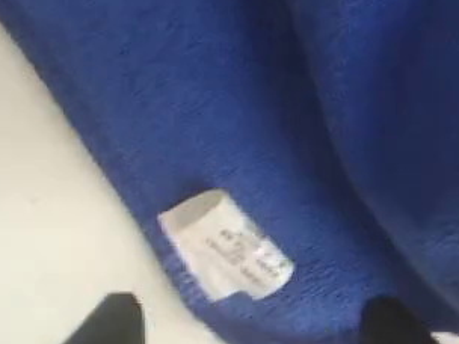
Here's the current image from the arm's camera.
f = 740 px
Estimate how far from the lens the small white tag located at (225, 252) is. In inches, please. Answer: 6.4 in
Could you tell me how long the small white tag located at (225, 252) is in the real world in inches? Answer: 1.1 in
